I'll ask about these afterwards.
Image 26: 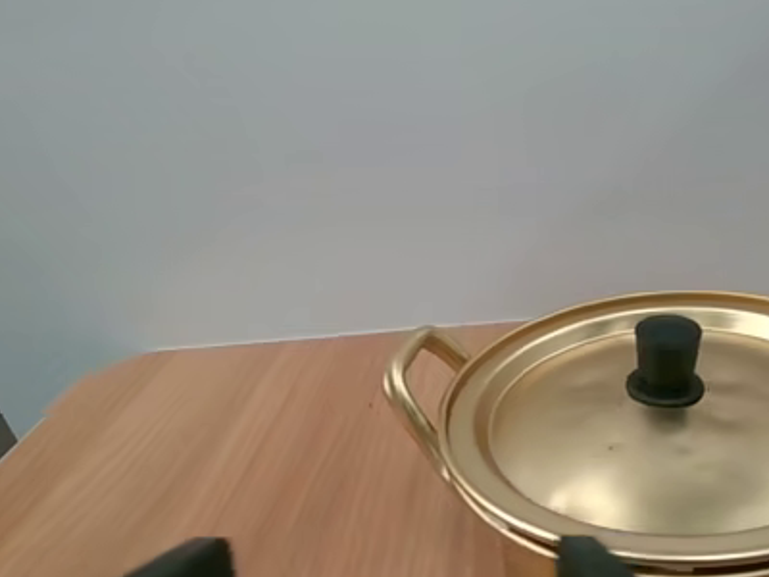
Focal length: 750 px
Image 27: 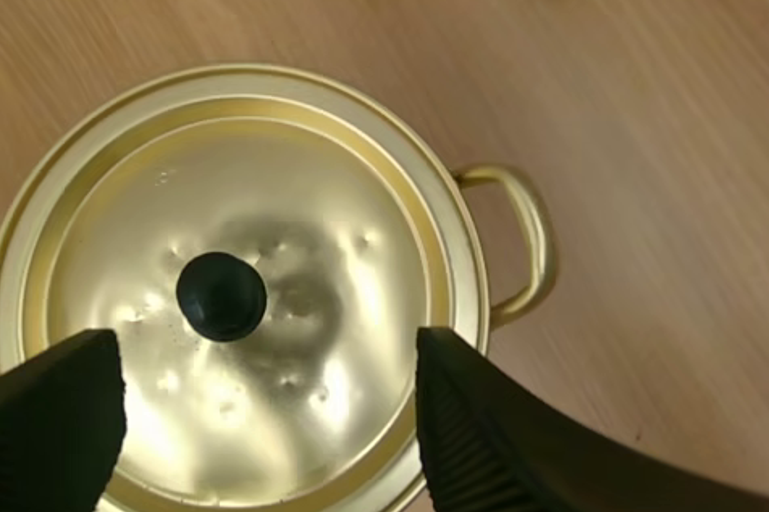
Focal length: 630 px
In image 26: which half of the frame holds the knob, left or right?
right
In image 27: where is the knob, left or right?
left
